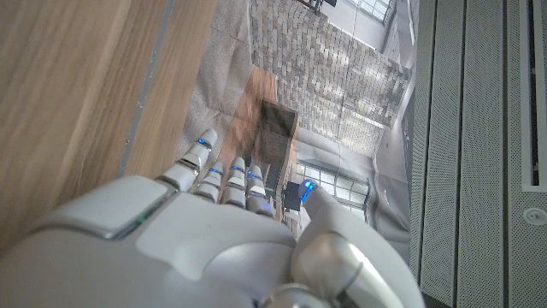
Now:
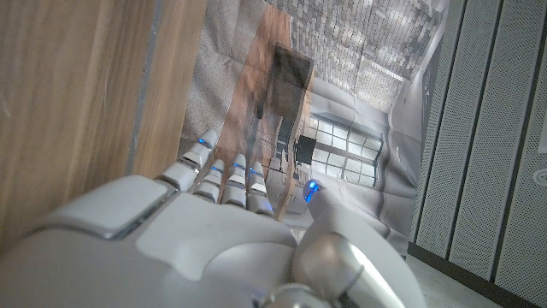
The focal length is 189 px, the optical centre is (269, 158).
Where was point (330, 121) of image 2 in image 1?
[317, 166]
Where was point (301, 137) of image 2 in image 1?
[289, 183]
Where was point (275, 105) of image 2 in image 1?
[263, 153]
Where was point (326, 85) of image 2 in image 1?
[310, 133]
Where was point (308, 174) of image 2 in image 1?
[296, 221]
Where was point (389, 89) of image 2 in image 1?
[371, 135]
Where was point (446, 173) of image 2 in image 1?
[440, 211]
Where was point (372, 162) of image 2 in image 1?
[361, 207]
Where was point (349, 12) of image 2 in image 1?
[328, 70]
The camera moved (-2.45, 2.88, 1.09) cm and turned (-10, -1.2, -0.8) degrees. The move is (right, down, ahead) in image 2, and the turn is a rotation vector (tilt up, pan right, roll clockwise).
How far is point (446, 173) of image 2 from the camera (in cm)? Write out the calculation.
In image 1: (440, 211)
Lens distortion: small
With the camera's turn undone = (440, 211) rotated by (10, 1.2, 0.8) degrees = (441, 180)
Parallax in y = 180 - 173 = 7 px, too small to triangulate
Estimated depth: about 122.9 cm
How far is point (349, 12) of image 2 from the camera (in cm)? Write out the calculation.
In image 1: (328, 70)
Lens distortion: small, but non-square pixels can throw off triangulation
Estimated depth: about 59.8 cm
